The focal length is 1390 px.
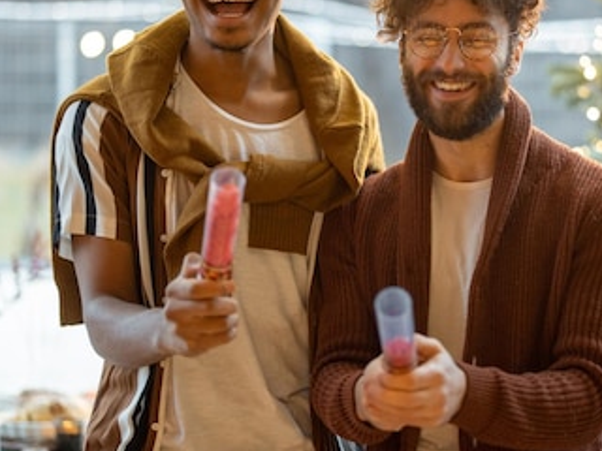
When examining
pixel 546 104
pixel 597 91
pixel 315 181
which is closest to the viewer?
pixel 315 181

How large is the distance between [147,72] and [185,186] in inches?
6.7

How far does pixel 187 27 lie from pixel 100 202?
0.31 m

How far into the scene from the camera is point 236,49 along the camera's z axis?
6.48 feet

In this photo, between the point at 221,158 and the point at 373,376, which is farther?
the point at 221,158

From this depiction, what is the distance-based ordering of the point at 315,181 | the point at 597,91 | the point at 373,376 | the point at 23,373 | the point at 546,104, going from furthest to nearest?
the point at 546,104 > the point at 23,373 > the point at 597,91 > the point at 315,181 > the point at 373,376

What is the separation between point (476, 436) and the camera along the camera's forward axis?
67.4 inches

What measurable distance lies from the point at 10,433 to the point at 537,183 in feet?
7.29

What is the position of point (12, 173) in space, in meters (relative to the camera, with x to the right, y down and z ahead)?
(-1.93, -0.35, 9.35)

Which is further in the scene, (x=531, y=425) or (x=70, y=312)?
(x=70, y=312)

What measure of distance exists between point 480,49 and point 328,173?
11.4 inches

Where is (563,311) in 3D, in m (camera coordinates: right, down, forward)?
(0.34, 0.11, 1.80)

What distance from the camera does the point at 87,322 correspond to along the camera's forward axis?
192cm

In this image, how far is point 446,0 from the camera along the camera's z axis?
71.8 inches

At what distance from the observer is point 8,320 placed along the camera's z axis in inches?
300

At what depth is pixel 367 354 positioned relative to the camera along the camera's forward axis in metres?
1.86

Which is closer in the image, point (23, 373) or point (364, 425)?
point (364, 425)

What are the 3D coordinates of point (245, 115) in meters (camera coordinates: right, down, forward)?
(-0.08, -0.16, 2.03)

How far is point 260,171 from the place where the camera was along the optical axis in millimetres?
1904

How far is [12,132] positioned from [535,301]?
316 inches

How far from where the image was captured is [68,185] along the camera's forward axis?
1956mm

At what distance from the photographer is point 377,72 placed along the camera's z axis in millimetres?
9404

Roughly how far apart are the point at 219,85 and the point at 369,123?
242 mm
